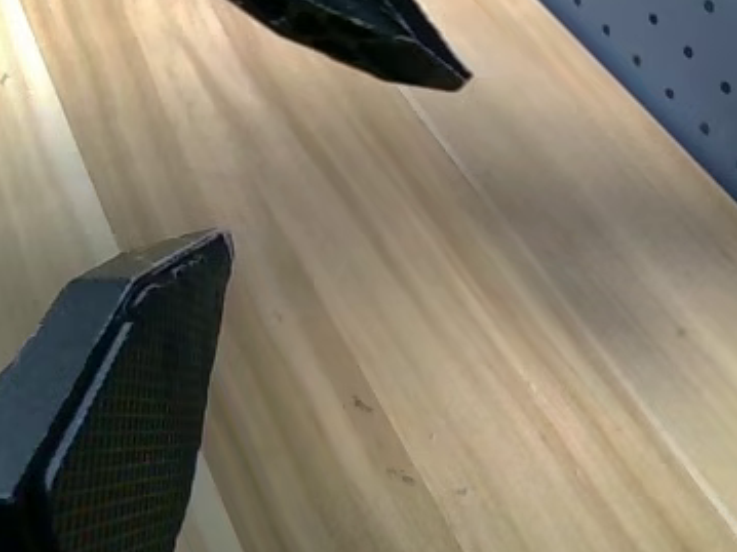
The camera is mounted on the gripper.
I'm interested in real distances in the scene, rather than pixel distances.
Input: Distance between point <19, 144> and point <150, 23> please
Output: Roughly 3.5 inches.
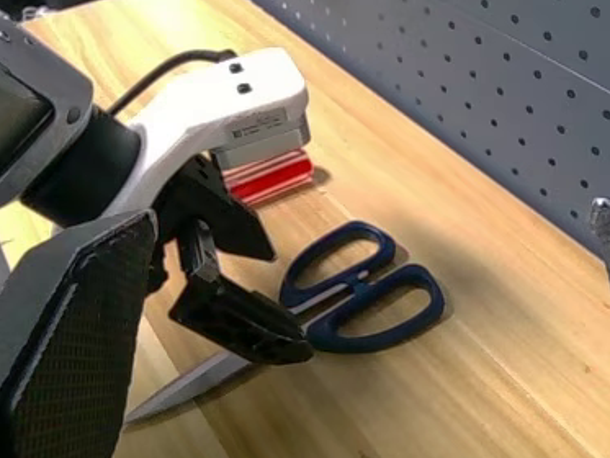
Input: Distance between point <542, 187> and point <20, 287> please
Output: Roughly 16.1 inches.
